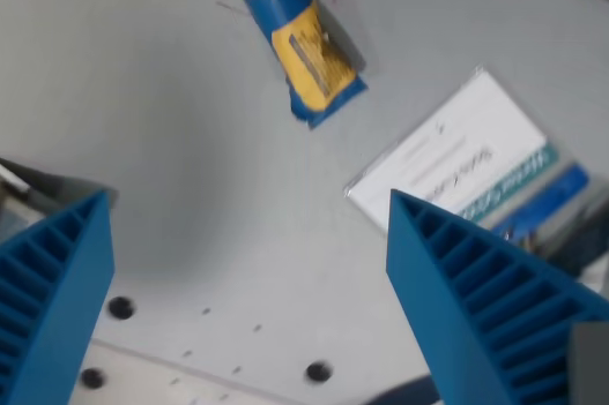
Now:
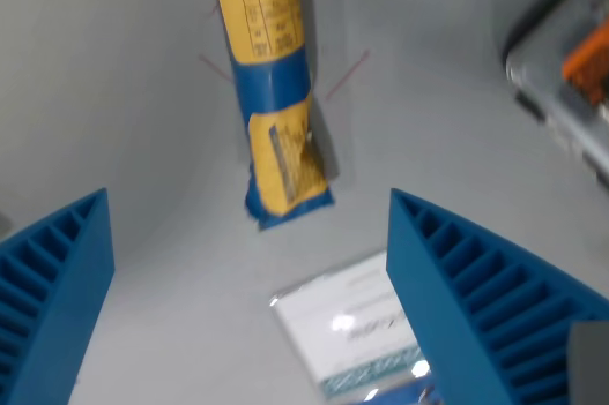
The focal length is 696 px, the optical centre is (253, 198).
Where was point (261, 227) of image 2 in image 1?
[311, 127]
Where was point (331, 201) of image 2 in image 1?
[364, 87]
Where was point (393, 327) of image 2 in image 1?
[458, 183]
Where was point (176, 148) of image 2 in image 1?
[223, 86]
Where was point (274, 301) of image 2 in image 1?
[348, 192]
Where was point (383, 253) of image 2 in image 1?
[430, 119]
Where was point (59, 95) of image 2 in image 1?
[118, 72]
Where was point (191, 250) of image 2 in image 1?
[263, 170]
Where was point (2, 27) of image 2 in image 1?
[59, 32]
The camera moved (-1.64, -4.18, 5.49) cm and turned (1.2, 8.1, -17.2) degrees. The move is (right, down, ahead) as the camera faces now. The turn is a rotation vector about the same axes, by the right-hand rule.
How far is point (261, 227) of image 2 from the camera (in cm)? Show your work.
Same point in image 1: (311, 127)
Lens distortion: small
With the camera's turn undone = (311, 127) rotated by (-1.2, -8.1, 17.2) degrees = (230, 147)
Disparity in y = 147 - 227 = -80 px
Pixels from centre = 147 - 198 = -51 px
Depth = (focal length * move down - pixels from centre * move ahead) / disparity = (696 * (-4.18) - (-51) * 5.49) / (-80) = (-2909.28 - (-279.99)) / (-80) = -2629.29 / (-80) = 32.9 cm
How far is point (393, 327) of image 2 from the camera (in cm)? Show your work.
Same point in image 1: (458, 183)
Lens distortion: small
With the camera's turn undone = (458, 183) rotated by (-1.2, -8.1, 17.2) degrees = (349, 243)
Disparity in y = 243 - 327 = -84 px
Pixels from centre = 243 - 198 = 45 px
Depth = (focal length * move down - pixels from centre * move ahead) / disparity = (696 * (-4.18) - 45 * 5.49) / (-84) = (-2909.28 - 247.05) / (-84) = -3156.33 / (-84) = 37.6 cm
